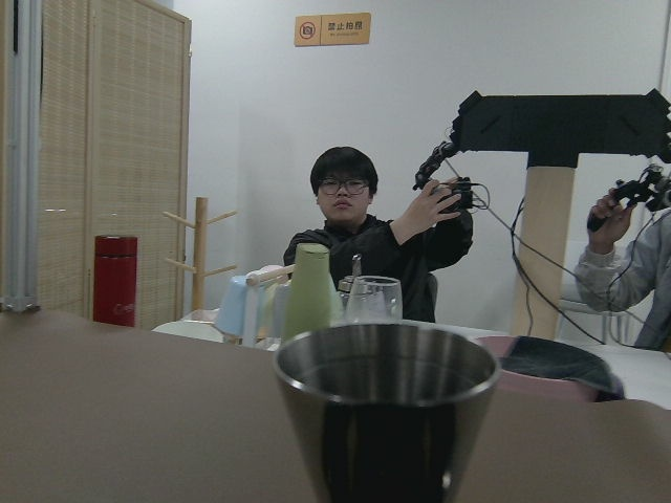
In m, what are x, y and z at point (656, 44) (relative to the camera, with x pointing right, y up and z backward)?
(1.391, 0.911, -2.100)

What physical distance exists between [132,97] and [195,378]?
148.2 centimetres

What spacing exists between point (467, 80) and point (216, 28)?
4.467 feet

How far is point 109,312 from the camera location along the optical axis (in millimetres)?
789

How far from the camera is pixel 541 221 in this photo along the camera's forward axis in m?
1.060

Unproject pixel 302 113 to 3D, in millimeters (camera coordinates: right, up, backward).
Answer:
(-175, 731, -2533)

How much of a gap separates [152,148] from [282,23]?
1.123 metres

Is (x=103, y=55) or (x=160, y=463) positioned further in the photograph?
(x=103, y=55)

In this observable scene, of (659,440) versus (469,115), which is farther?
(469,115)

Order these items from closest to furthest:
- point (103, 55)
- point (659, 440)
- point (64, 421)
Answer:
point (64, 421), point (659, 440), point (103, 55)

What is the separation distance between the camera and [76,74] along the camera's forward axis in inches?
60.34

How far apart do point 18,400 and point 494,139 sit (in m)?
0.978

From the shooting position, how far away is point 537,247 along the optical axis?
106.6 centimetres

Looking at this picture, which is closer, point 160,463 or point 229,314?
point 160,463

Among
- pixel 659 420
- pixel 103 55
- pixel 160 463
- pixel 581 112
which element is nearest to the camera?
pixel 160 463

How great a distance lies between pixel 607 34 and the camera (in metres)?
2.147

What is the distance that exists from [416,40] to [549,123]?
1521 mm

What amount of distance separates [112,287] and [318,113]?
1907 millimetres

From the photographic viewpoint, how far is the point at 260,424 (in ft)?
1.519

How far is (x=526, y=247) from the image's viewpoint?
107.3 centimetres

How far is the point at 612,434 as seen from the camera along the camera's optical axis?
19.41 inches

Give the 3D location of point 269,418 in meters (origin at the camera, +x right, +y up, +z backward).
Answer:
(-0.065, -0.161, -0.477)

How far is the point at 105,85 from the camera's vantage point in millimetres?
1630
